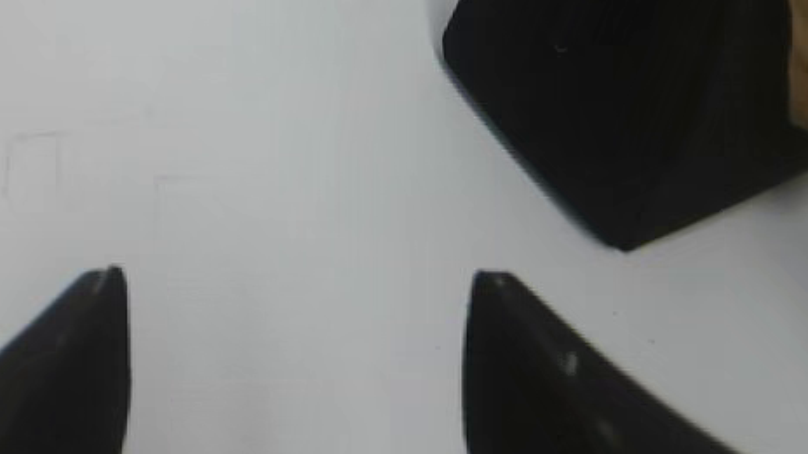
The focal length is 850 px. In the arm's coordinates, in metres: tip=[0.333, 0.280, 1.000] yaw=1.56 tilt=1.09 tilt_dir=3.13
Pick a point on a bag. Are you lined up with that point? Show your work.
Bag: pixel (645, 7)
Where the gripper would land if lowered vertically: below the image
Error right in the image ≈ 0.135 m
Error up in the image ≈ 0.192 m
Image right, in the arm's axes = (cos(yaw), sin(yaw)) = (cos(1.56), sin(1.56)) = (0.011, 1.000)
Image up, in the arm's axes = (-sin(yaw), cos(yaw)) = (-1.000, 0.011)
Move = error right × image right + error up × image up = 0.135 × (0.011, 1.000) + 0.192 × (-1.000, 0.011) = (-0.191, 0.137) m
New position = tip + move = (0.333, 0.280) + (-0.191, 0.137) = (0.142, 0.417) m
Distance to move = √((-0.191)² + 0.137²) = 0.235 m
Lined up (within 0.02 m)? 0.235 ≥ 0.02, so no
